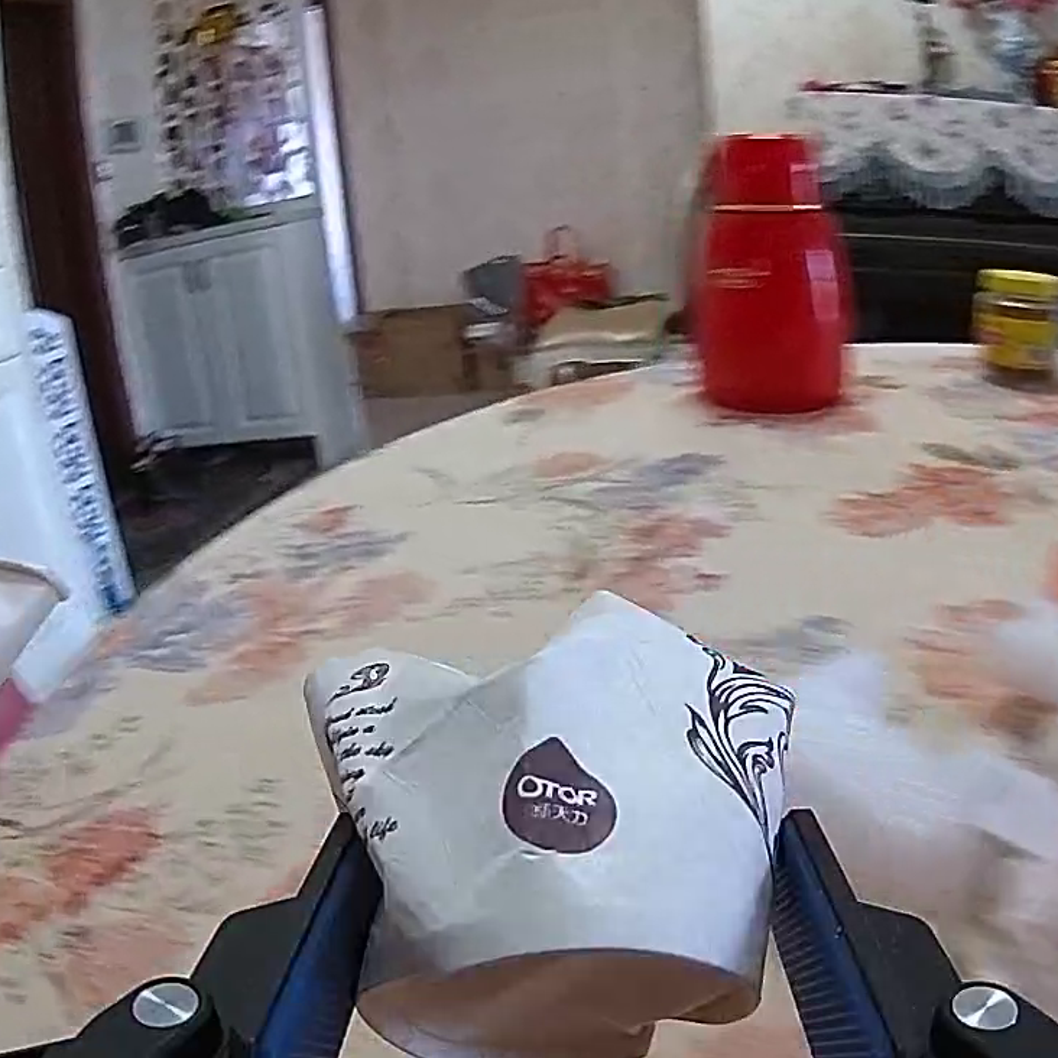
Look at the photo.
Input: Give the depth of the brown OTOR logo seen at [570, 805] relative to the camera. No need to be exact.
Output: 4 inches.
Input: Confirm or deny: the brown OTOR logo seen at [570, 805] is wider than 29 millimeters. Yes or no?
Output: No.
